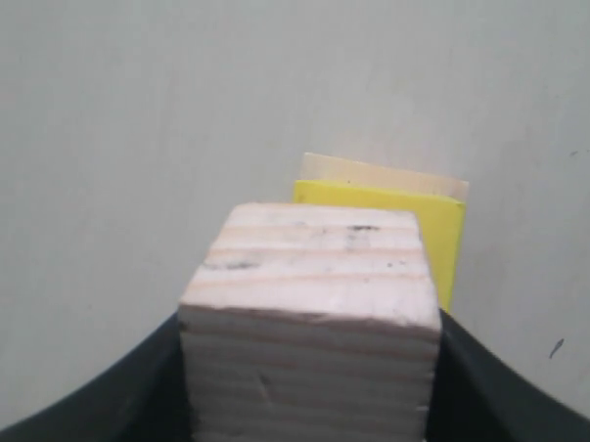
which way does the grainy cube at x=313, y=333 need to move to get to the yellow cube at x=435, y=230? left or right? right
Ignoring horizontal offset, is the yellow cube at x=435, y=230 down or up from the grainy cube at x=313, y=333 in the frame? up
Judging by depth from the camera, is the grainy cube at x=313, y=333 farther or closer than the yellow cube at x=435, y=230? closer
